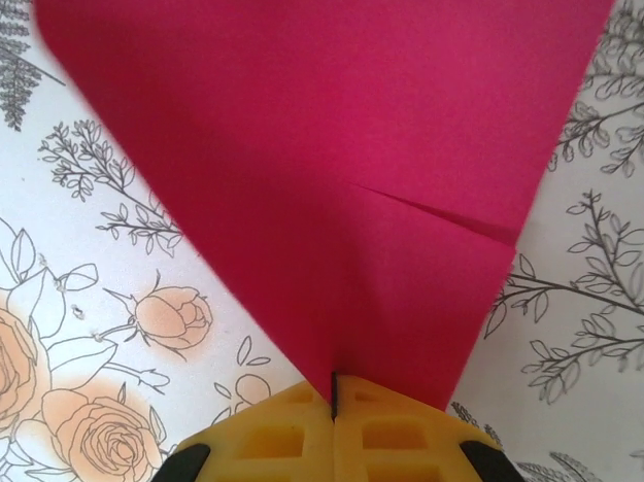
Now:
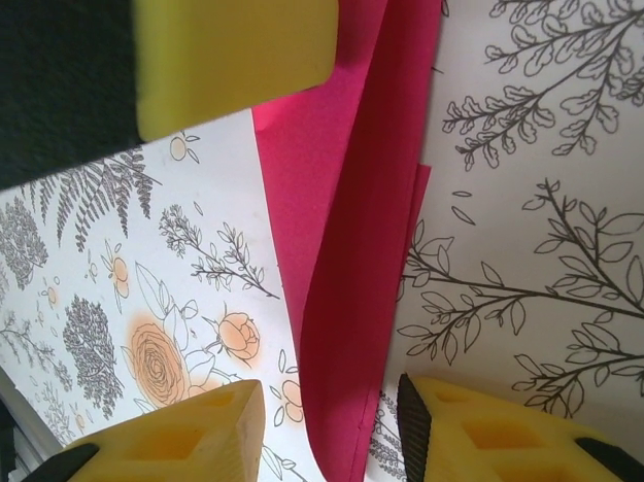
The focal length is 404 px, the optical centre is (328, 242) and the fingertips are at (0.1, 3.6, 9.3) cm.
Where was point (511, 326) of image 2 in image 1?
[533, 315]
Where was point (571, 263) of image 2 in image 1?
[594, 263]
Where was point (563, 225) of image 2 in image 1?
[595, 230]
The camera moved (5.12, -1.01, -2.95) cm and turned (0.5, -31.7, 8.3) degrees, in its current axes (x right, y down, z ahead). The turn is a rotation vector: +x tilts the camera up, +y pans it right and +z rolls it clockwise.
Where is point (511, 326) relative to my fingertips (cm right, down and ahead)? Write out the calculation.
Same point in image 1: (533, 315)
Lens distortion: small
Without the rotation = (533, 315) rotated by (-0.5, 31.7, -8.3) degrees = (1011, 296)
Shift in x = 1011 - 511 = 500 px
Pixels from centre = 1011 - 328 = 683 px
Depth = (focal length * move right - pixels from centre * move ahead) / shift = (404 * 5.12 - 683 * (-2.95)) / 500 = (2068.48 - (-2014.85)) / 500 = 4083.33 / 500 = 8.2 cm
Right of the camera = (x - centre x) * depth / focal length = (511 - 328) * 8.2 / 404 = 3.7 cm
Down from the camera = (y - centre y) * depth / focal length = (326 - 242) * 8.2 / 404 = 1.7 cm
From the fingertips = (right, down, depth) - fingertips = (3.7, 1.7, 8.2) - (0.1, 3.6, 9.3) = (3.6, -1.9, -1.1) cm
If I closed now, would that point be between the fingertips? no
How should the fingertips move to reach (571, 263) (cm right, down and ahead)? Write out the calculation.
Same point in image 1: (594, 263)
Lens distortion: small
Without the rotation = (594, 263) rotated by (-0.5, 31.7, -8.3) degrees = (1197, 185)
Shift in x = 1197 - 571 = 626 px
Pixels from centre = 1197 - 328 = 869 px
Depth = (focal length * move right - pixels from centre * move ahead) / shift = (404 * 5.12 - 869 * (-2.95)) / 626 = (2068.48 - (-2563.55)) / 626 = 4632.03 / 626 = 7.4 cm
Right of the camera = (x - centre x) * depth / focal length = (571 - 328) * 7.4 / 404 = 4.5 cm
Down from the camera = (y - centre y) * depth / focal length = (263 - 242) * 7.4 / 404 = 0.4 cm
From the fingertips = (right, down, depth) - fingertips = (4.5, 0.4, 7.4) - (0.1, 3.6, 9.3) = (4.4, -3.2, -1.9) cm
If I closed now, would that point be between the fingertips? no
